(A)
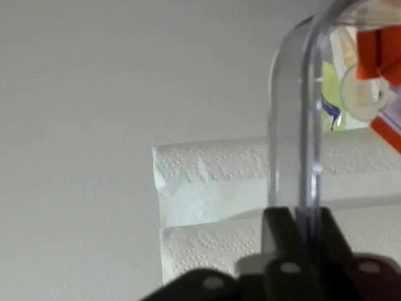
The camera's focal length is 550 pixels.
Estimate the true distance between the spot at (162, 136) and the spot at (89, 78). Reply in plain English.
I'd say 0.195 m.

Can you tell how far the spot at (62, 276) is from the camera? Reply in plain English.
0.891 m from the camera.

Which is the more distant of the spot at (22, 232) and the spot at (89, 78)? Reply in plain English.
My answer is the spot at (89, 78).

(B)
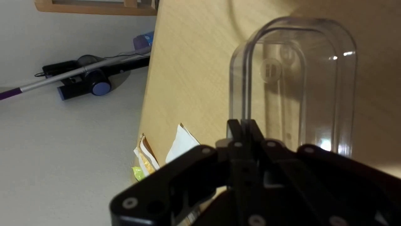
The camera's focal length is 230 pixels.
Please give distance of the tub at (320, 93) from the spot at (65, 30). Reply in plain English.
That's roughly 1.103 m.

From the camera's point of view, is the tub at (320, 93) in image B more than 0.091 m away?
yes

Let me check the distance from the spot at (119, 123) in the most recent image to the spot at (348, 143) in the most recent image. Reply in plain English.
About 1.007 m apart.

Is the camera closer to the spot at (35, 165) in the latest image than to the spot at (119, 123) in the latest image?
yes

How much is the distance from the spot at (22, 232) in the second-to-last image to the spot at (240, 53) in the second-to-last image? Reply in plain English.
My estimate is 0.557 m.

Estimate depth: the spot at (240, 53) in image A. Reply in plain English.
I'd estimate 1.150 m.

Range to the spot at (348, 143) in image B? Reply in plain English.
Maybe 0.195 m.

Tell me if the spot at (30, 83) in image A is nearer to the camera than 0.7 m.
no

